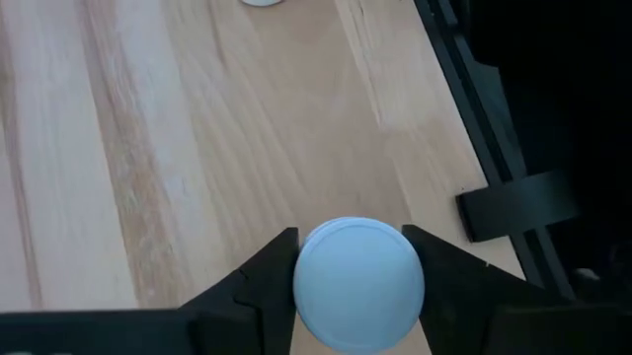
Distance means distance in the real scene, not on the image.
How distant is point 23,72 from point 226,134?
0.383 ft

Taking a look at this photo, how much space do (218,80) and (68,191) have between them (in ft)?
0.315

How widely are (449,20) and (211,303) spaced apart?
0.618 ft

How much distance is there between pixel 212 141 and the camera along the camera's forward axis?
0.550 feet

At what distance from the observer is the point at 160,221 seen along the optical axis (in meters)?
0.161

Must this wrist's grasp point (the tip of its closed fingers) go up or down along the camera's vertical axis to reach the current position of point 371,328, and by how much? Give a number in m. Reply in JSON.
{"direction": "down", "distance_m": 0.020}

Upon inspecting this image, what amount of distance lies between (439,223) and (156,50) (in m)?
0.179

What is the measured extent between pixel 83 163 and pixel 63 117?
0.092ft

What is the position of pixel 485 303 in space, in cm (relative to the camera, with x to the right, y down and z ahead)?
(3.2, 2.3, 6.0)

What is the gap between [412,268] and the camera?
8.5 centimetres

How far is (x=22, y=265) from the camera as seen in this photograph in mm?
156

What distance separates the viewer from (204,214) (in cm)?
16.2

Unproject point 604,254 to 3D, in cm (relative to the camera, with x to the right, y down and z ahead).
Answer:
(14.9, 3.9, 16.5)

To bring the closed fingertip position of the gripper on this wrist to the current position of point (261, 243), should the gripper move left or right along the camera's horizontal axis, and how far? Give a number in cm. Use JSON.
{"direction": "left", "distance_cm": 3.9}

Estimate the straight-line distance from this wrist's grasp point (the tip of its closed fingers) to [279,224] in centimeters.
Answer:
6.0

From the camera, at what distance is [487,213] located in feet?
0.517

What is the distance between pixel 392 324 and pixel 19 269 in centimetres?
18.2

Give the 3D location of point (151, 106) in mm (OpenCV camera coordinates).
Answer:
(-89, -39, 170)

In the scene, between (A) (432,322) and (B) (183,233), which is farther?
(B) (183,233)

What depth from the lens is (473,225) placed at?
0.520ft

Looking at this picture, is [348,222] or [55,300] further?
[55,300]

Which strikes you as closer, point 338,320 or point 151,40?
point 338,320

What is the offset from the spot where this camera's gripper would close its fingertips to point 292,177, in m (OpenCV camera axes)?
(-0.024, -0.021, 0.056)

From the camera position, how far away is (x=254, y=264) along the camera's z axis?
0.077 meters

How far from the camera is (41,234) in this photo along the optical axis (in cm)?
15.8
